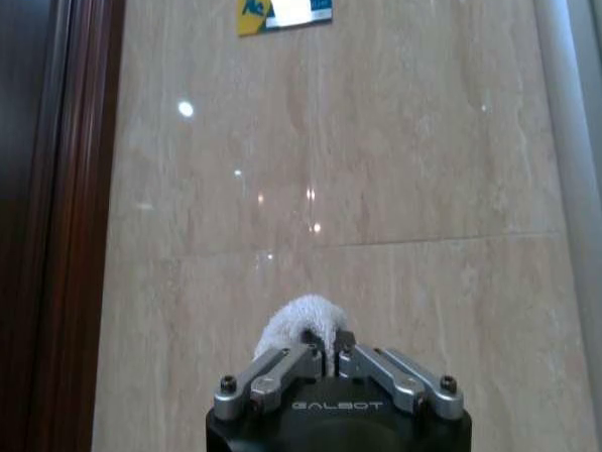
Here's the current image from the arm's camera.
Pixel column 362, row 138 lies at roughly 0.342 metres from the camera.
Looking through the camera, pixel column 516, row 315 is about 0.277 metres away.
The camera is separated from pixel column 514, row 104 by 0.314 metres.
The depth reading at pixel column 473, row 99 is 0.325 metres.
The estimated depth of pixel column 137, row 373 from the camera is 0.348 metres.
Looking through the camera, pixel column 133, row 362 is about 0.351 metres away.
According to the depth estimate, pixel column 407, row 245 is 0.311 metres from the camera.
